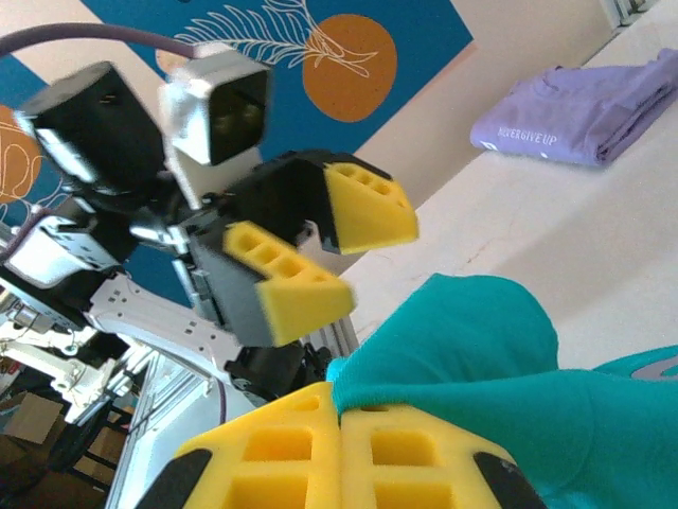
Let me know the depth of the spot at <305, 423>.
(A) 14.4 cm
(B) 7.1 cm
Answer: B
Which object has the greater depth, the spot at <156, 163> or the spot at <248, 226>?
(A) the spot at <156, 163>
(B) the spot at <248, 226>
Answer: A
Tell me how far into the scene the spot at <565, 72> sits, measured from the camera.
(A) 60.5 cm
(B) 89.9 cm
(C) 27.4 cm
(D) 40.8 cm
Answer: A
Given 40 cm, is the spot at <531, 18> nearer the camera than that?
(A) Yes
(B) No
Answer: B
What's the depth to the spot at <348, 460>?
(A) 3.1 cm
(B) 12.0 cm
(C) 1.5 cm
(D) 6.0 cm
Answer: D
